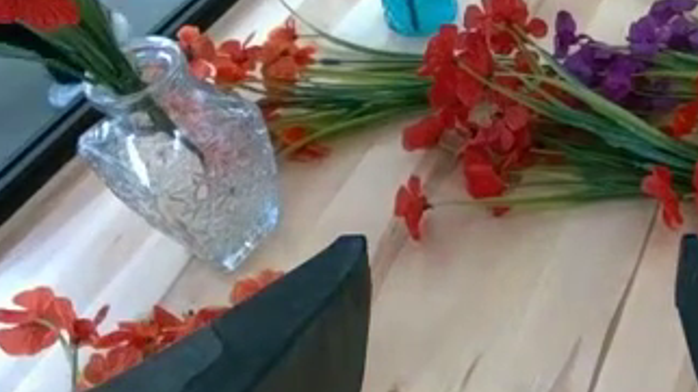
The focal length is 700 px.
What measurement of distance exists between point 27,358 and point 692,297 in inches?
14.95

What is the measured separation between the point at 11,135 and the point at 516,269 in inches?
74.34

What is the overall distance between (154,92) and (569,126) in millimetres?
216

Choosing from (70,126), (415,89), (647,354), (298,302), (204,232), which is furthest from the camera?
(70,126)

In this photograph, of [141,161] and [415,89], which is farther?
[415,89]

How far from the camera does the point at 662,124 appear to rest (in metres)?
0.380

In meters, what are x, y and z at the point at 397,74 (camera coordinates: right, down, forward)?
(0.032, -0.079, 0.452)

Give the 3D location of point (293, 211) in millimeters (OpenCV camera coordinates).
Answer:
(-30, 8, 423)

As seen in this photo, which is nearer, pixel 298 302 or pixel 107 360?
pixel 298 302

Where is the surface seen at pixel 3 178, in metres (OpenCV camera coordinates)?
(-0.209, -0.012, 0.470)

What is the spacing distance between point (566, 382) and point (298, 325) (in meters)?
0.275

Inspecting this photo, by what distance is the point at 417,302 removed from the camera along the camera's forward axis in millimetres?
366

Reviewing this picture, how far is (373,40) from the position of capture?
50.4cm

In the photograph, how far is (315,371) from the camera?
0.081m

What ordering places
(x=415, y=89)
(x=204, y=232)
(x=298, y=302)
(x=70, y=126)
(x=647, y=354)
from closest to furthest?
(x=298, y=302) < (x=647, y=354) < (x=204, y=232) < (x=415, y=89) < (x=70, y=126)

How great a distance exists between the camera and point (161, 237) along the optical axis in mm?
434

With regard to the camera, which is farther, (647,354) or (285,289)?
(647,354)

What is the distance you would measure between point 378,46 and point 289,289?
43.0cm

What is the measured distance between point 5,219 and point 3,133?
65.98 inches

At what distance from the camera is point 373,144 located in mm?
442

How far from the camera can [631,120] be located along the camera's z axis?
0.360m

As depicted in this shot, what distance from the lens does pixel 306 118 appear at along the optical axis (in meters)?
0.445

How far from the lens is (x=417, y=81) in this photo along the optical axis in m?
0.443
